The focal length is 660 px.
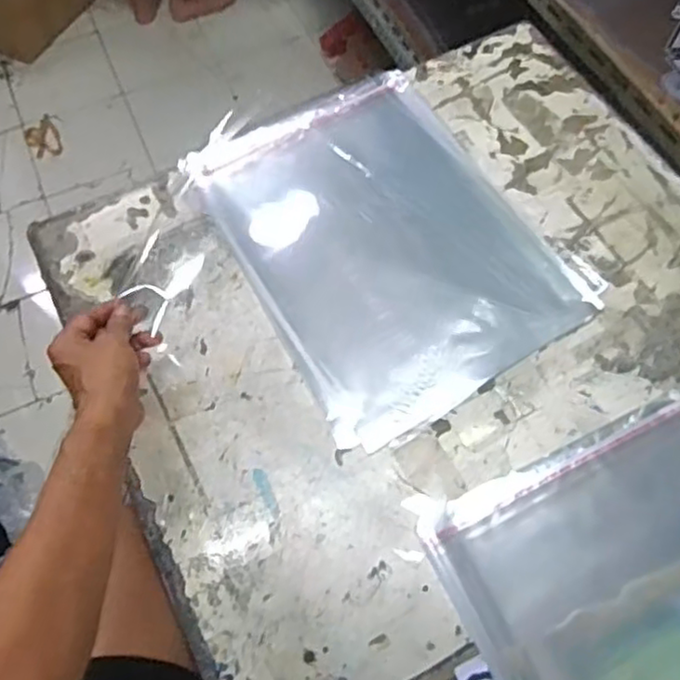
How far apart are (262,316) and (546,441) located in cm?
32.9

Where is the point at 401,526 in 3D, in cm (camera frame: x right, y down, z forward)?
(5.8, 17.7, 61.5)

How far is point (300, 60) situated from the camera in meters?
2.065

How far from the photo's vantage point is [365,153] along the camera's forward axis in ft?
2.681

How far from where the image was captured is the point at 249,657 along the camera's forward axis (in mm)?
572

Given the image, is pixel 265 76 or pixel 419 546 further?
pixel 265 76

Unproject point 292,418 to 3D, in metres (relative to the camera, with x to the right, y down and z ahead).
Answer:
(-0.048, 0.080, 0.678)

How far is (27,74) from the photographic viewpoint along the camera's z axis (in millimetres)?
2092

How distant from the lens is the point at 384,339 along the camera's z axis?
0.709 metres

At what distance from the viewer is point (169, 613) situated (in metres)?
0.592

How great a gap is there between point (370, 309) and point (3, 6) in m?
1.858

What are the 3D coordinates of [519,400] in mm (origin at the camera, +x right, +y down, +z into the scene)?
(184, 62, 667)

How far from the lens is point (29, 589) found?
43.1 centimetres

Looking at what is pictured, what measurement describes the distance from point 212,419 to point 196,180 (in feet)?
1.012

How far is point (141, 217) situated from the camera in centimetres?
81.2

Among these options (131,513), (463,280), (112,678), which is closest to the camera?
(112,678)

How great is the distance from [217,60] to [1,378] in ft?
3.638

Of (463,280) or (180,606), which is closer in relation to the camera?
(180,606)

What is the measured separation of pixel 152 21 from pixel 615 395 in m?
2.020

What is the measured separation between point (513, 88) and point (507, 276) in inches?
11.50

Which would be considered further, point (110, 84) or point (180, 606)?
point (110, 84)

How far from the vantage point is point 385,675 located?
55.6 centimetres

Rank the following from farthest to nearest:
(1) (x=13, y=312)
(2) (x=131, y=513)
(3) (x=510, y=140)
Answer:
(1) (x=13, y=312)
(3) (x=510, y=140)
(2) (x=131, y=513)
